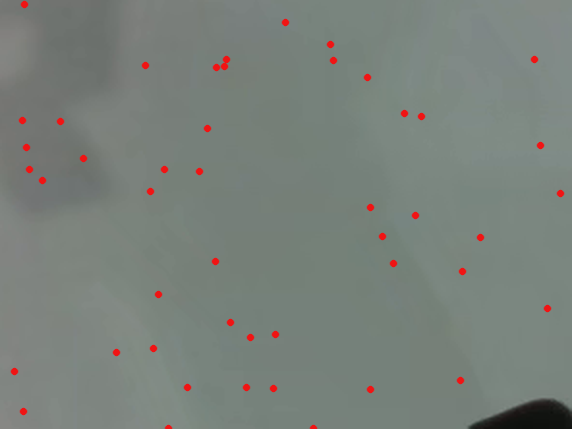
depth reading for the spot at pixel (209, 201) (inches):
11.1
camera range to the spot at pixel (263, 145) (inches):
11.7
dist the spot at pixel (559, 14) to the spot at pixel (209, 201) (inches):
5.9
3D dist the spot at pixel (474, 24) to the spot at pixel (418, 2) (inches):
0.8
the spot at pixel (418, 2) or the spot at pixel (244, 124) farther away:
spot at pixel (418, 2)
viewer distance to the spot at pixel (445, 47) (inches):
13.5
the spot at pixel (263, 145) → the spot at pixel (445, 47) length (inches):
3.0
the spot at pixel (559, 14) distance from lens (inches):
14.6
